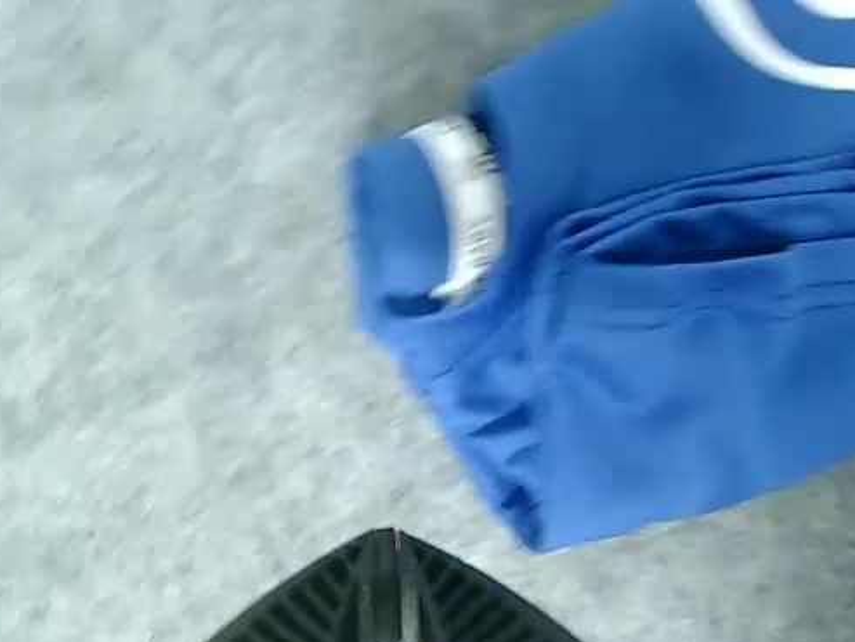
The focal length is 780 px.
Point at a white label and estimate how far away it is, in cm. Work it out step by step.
Pixel: (462, 205)
Edges: (446, 119), (474, 288)
Size in the image = sqrt((474 - 446)^2 + (288 - 119)^2) = 171 px
Real size ≈ 4.1 cm
Depth = focal length * real size / size in the image = 780 * 4.1 / 171 = 18.7 cm
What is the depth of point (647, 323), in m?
0.185
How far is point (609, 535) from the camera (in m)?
0.202
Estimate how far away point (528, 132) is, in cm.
18.0
